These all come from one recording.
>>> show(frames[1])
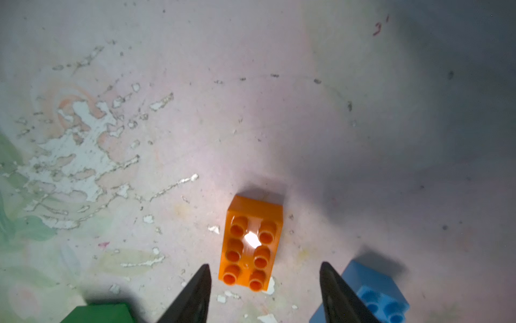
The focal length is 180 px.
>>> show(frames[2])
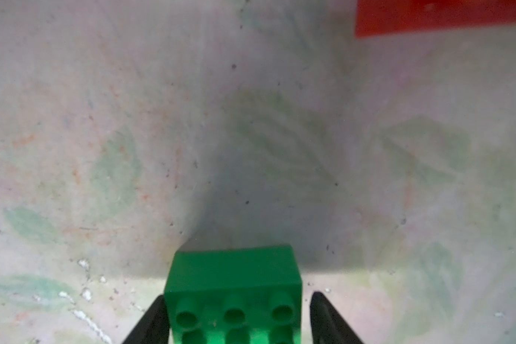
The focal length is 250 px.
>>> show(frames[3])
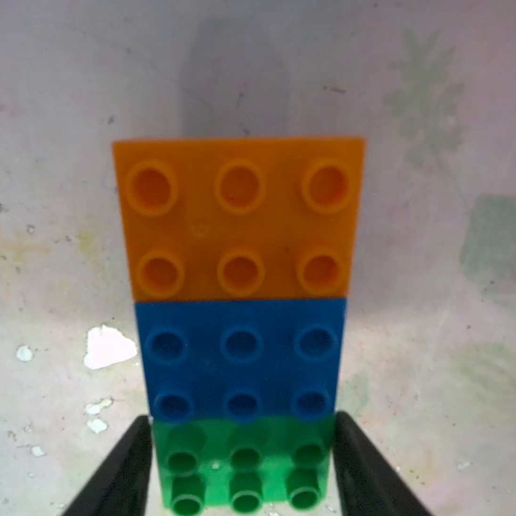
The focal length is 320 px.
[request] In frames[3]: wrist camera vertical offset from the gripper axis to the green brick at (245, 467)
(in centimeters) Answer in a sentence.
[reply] The end-effector-frame vertical offset from the gripper line to the green brick at (245, 467) comes out to 0.4cm down.
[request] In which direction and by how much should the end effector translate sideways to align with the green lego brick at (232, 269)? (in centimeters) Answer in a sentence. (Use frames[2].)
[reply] Taken left-right from the claw, the green lego brick at (232, 269) is located 0.1cm to the left.
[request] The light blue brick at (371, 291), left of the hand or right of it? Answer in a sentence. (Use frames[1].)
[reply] To line up with the light blue brick at (371, 291), the gripper must shift right.
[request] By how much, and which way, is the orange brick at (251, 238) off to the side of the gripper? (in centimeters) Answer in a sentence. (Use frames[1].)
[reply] I need to move sideways to line up with the orange brick at (251, 238), and the move is 0.6cm to the left.
